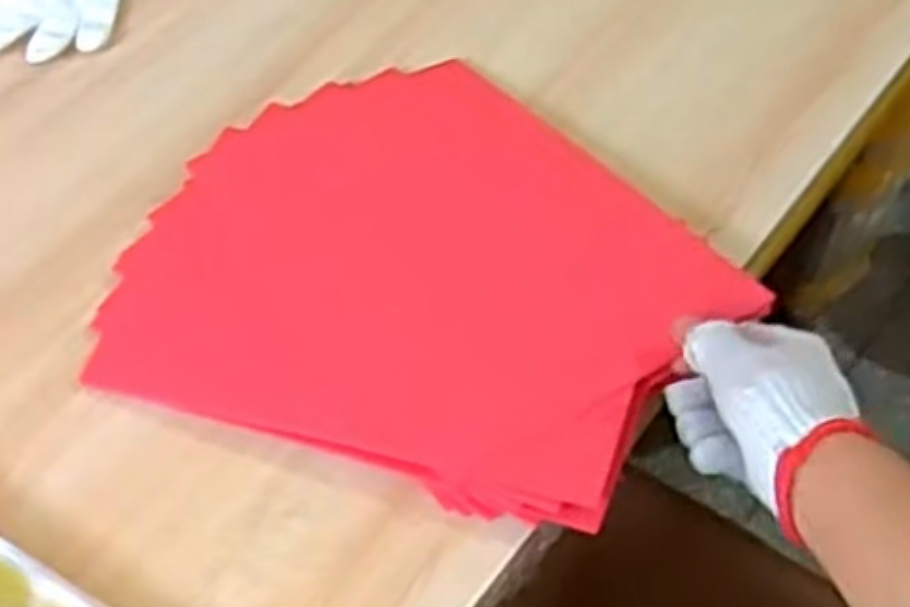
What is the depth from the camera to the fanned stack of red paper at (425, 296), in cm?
70.2
